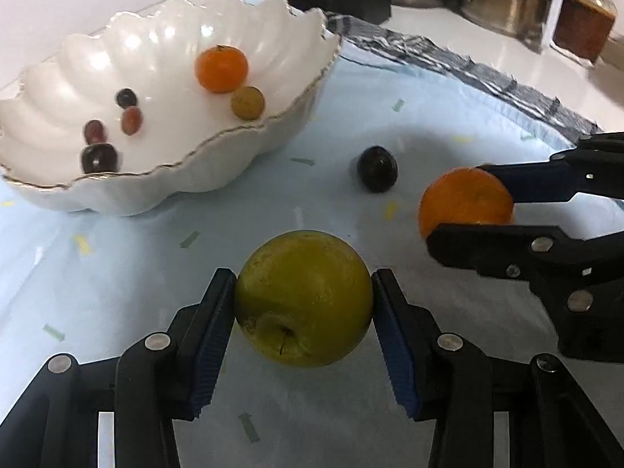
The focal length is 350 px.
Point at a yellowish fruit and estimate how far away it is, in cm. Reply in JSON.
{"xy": [305, 287], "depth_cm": 10.0}
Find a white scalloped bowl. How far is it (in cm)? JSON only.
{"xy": [161, 41], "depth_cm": 32.4}
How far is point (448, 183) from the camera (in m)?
0.137
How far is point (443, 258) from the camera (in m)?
0.130
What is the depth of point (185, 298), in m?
0.169
